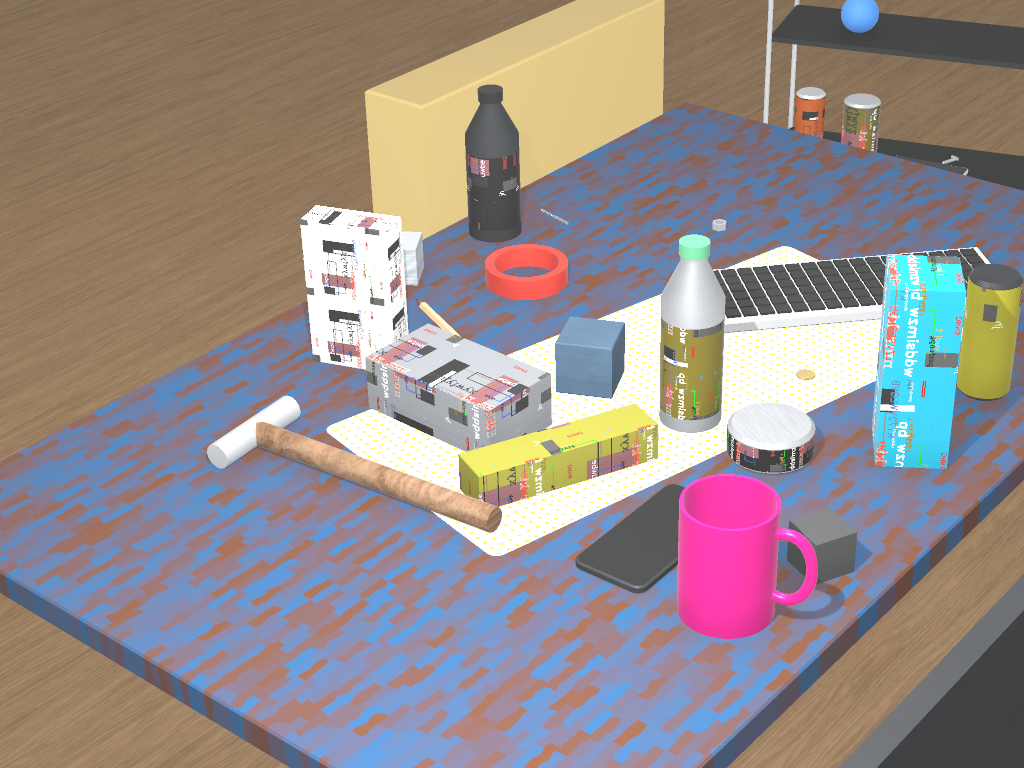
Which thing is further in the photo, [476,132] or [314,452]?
[476,132]

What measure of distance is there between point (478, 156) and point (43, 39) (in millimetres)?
3003

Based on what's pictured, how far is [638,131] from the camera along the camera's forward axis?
248.9 centimetres

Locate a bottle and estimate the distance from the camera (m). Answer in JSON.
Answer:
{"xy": [493, 170], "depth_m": 2.151}

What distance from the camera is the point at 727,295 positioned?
2.02 m

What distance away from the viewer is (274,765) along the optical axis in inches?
92.31

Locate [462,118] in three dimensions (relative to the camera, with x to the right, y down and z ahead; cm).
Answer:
(-8.0, -43.0, 293.0)

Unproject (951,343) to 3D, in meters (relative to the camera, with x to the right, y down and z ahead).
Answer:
(0.406, -0.037, 1.670)

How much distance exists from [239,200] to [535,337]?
202.0 cm

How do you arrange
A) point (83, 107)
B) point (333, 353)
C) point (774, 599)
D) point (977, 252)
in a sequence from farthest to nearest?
point (83, 107)
point (977, 252)
point (333, 353)
point (774, 599)

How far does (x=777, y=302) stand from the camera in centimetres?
200.7

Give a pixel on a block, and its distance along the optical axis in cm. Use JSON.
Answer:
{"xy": [826, 544], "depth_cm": 156.9}

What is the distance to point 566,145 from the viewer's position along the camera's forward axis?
3177 millimetres

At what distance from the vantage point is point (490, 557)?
5.364 feet

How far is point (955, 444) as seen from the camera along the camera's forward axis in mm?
1777

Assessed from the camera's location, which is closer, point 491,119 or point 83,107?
point 491,119

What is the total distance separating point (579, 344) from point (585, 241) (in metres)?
0.37

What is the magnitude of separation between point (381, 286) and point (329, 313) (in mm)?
76

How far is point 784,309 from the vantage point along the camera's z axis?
78.45 inches
